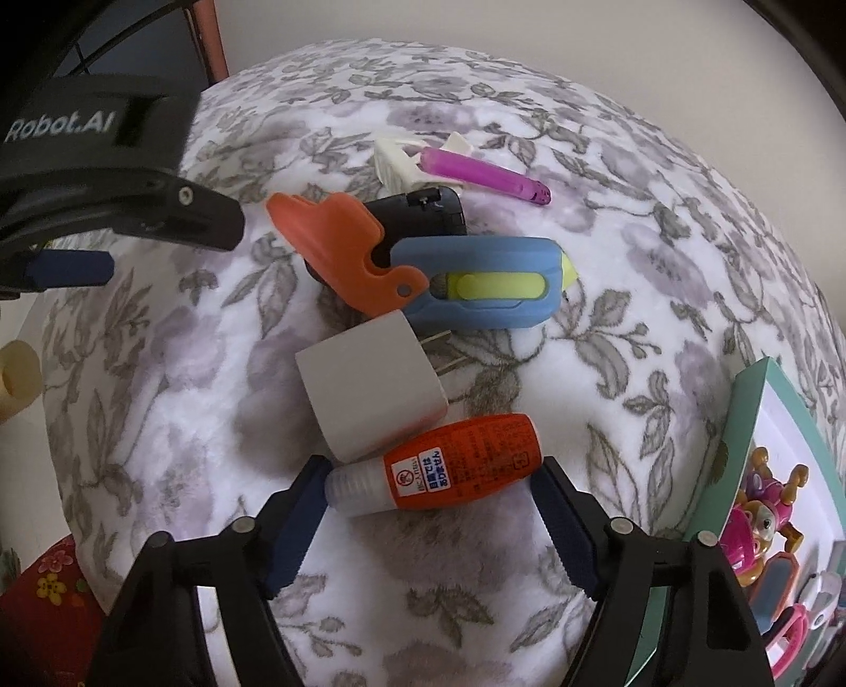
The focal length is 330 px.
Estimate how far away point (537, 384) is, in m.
0.132
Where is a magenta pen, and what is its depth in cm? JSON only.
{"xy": [487, 176], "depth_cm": 14.7}
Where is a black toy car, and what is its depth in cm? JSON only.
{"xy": [419, 209], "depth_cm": 12.6}
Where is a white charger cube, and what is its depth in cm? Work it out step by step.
Pixel: (365, 385)
Edge pixels: (314, 413), (430, 362)
Apparent size = √((430 − 314)² + (413 − 362)²) = 127 px
Physical size ≈ 4.2 cm
Depth = focal length × physical size ÷ apparent size = 330 × 4.2 ÷ 127 = 10.9 cm
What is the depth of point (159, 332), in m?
0.140
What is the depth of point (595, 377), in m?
0.133
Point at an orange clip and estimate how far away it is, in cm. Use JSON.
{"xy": [338, 248], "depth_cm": 11.1}
